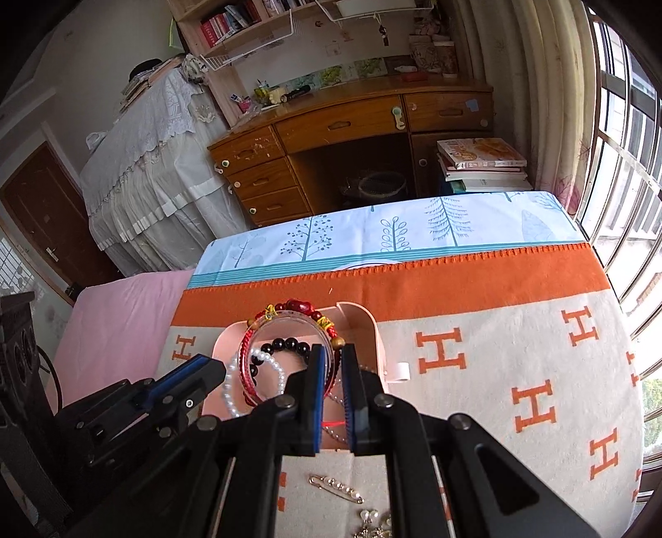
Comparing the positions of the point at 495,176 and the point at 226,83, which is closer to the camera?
the point at 495,176

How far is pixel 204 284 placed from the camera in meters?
0.403

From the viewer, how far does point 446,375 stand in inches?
8.11

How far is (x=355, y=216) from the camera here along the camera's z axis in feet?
1.254

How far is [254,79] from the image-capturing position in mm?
1021

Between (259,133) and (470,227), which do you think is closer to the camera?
(470,227)

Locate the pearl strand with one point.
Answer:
(228, 391)

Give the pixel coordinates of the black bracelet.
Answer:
[289,344]

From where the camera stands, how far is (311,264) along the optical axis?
0.347 m

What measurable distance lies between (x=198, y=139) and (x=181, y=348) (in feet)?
3.599

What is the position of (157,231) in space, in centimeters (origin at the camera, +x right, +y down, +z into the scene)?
(-102.4, -31.8, 120.7)

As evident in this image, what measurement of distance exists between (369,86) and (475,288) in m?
0.950

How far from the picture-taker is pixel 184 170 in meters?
0.945

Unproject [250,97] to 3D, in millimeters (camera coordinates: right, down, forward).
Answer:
(-449, -1034, 1064)

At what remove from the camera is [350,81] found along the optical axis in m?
1.000

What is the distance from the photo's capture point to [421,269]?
0.930 feet

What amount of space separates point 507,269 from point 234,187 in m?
1.173

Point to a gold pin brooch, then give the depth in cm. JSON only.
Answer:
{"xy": [337, 488], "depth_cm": 17.0}

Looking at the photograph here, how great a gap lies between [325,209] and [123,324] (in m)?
1.061

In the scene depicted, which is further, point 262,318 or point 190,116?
point 190,116
